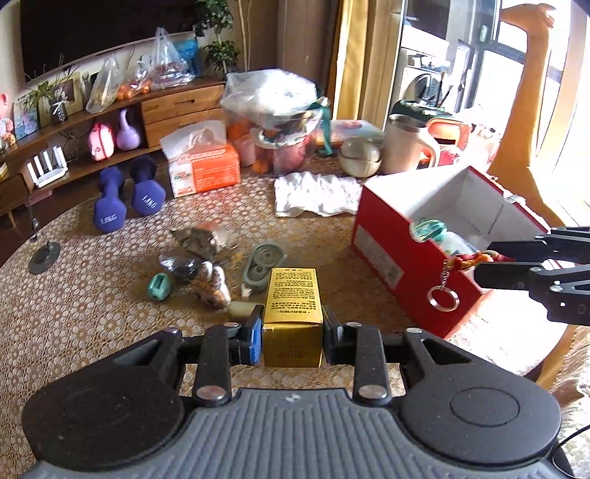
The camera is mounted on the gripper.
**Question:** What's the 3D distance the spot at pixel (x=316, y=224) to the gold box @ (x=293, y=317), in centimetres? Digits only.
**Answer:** 33.2

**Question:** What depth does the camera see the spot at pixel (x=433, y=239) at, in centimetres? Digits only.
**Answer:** 34.8

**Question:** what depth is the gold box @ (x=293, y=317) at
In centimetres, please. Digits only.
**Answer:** 13.1

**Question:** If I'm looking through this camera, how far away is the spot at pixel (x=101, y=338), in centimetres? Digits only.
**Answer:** 27.7

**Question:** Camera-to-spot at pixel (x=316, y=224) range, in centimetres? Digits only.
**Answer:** 45.4

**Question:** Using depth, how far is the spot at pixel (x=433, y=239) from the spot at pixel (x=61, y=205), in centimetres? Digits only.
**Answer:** 184.2

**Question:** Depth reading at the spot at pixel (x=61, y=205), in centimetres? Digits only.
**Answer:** 122.9

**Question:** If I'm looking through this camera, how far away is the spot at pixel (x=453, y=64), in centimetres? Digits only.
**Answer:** 177.9

